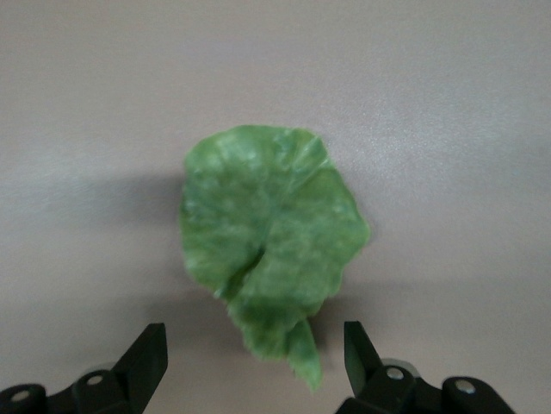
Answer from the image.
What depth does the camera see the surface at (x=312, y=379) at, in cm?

About 18.6cm.

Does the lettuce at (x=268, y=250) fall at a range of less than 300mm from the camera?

Yes.

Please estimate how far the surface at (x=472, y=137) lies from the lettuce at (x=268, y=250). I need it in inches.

About 5.0in.

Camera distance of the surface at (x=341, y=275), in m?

About 0.188m.

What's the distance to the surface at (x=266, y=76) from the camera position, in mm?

About 184mm.

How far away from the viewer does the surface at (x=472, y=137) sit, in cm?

About 17.9cm.

